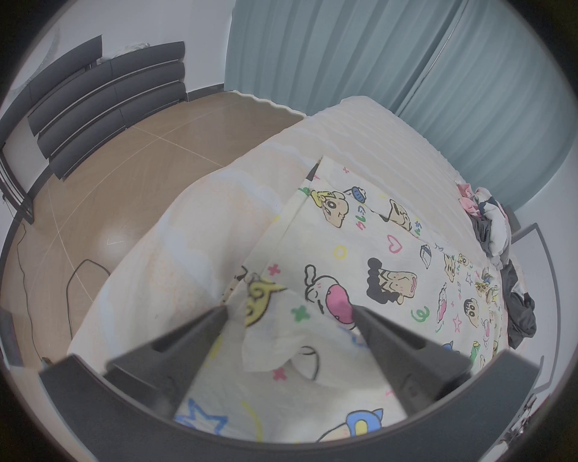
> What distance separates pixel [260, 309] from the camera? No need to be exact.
~8cm
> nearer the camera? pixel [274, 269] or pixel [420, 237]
pixel [274, 269]
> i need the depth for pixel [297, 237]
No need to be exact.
~11cm
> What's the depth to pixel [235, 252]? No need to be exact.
~10cm
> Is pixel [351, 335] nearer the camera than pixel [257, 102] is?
yes
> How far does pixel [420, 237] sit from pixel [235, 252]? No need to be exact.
~21cm
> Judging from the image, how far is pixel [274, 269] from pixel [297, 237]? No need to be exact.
~3cm
